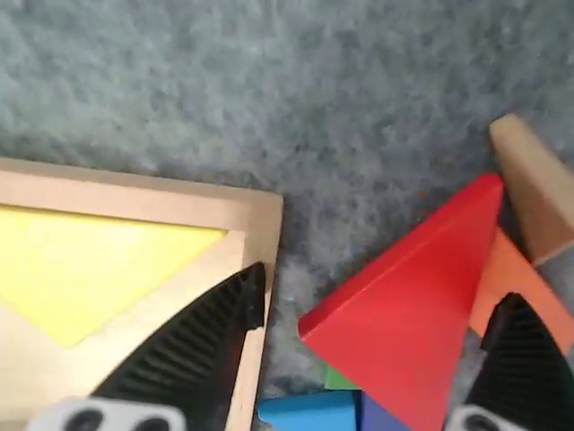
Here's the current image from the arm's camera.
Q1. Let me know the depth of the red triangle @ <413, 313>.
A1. about 11.4 cm

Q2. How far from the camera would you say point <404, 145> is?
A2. about 10.9 cm

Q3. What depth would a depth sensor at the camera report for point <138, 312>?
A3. about 13.3 cm

